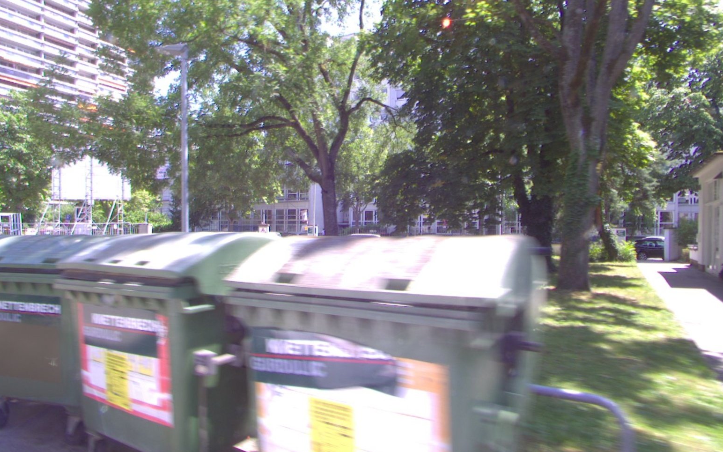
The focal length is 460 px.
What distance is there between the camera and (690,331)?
24.2ft

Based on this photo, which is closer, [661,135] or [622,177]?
[622,177]

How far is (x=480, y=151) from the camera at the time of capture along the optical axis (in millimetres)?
18726

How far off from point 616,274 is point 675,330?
410 inches

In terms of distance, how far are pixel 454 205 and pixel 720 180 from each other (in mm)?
9005

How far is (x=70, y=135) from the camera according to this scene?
10.3 metres

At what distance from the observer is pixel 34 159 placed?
108ft

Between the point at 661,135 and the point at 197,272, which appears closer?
the point at 197,272

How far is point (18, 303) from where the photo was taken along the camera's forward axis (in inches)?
126

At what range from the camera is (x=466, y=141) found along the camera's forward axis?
17.2 meters

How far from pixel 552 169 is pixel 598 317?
763cm

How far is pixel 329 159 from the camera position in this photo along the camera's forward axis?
572 inches

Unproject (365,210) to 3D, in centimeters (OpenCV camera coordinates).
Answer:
(37, -192, 6000)

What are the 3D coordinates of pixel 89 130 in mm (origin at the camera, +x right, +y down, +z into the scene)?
(-6340, -2144, 10435)

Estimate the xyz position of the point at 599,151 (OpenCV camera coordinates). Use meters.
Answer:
(4.82, -1.46, 9.61)

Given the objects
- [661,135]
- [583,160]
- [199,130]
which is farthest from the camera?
[661,135]

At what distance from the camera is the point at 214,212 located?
53630 millimetres

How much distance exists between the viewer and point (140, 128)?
1310cm

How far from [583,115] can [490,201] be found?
6820 millimetres

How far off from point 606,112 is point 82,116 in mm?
11488

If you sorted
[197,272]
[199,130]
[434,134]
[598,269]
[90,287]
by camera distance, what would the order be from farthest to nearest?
[434,134], [598,269], [199,130], [90,287], [197,272]

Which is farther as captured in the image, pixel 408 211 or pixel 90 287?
pixel 408 211

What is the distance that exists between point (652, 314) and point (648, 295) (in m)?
2.87
